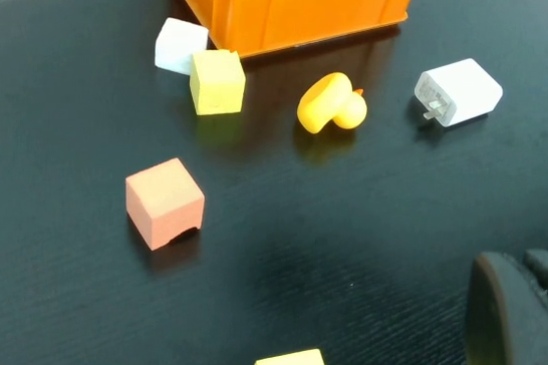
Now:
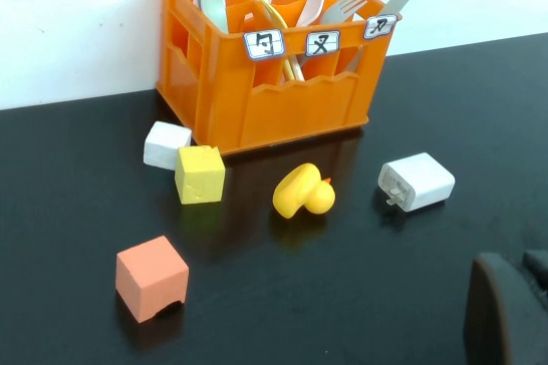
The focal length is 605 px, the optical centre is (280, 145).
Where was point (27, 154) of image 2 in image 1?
[27, 53]
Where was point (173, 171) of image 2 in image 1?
[187, 76]
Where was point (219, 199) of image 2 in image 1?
[238, 109]
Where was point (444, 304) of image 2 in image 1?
[480, 232]
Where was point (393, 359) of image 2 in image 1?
[423, 293]
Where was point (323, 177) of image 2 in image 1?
[355, 88]
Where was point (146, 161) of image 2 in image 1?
[157, 64]
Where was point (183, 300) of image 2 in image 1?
[199, 226]
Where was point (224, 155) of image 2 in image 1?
[244, 59]
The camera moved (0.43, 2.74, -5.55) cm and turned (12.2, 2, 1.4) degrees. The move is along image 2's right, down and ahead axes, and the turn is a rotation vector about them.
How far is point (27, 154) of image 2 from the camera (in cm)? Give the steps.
In image 1: (27, 53)
Lens distortion: small
Corrected for the turn = (27, 53) rotated by (-12.2, -2, -1.4) degrees = (3, 189)
Shift in y = 189 - 154 = 35 px
Pixels from centre = 189 - 145 = 44 px
Depth = (focal length * move down - pixels from centre * move ahead) / shift = (605 * 2.74 - 44 * (-5.55)) / 35 = (1657.7 - (-244.2)) / 35 = 1901.9 / 35 = 54.3 cm
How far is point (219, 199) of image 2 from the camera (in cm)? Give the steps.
In image 1: (238, 109)
Lens distortion: small
Corrected for the turn = (238, 109) rotated by (-12.2, -2, -1.4) degrees = (217, 240)
Shift in y = 240 - 199 = 41 px
Pixels from centre = 240 - 145 = 95 px
Depth = (focal length * move down - pixels from centre * move ahead) / shift = (605 * 2.74 - 95 * (-5.55)) / 41 = (1657.7 - (-527.25)) / 41 = 2184.95 / 41 = 53.3 cm
